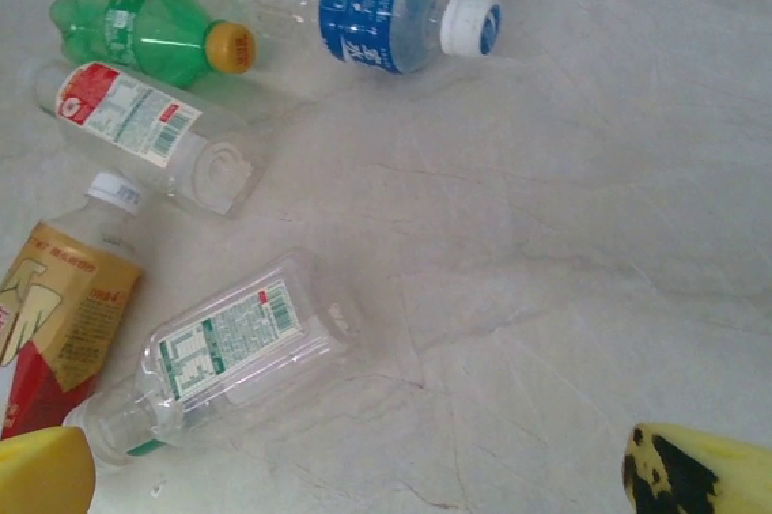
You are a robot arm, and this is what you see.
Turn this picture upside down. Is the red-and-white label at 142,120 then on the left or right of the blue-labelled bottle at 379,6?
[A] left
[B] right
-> [B]
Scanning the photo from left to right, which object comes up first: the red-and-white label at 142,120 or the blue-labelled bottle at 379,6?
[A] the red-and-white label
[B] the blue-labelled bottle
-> [A]
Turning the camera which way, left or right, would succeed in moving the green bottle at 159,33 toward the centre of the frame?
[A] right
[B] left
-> [B]
